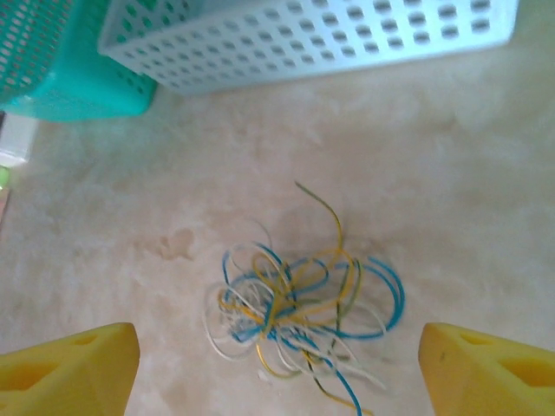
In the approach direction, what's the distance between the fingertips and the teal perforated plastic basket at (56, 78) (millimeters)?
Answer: About 204 mm along the axis.
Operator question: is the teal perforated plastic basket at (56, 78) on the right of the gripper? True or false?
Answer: false
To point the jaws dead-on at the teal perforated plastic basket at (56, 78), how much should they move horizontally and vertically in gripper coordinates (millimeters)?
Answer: Go 166 mm to the left and 52 mm up.
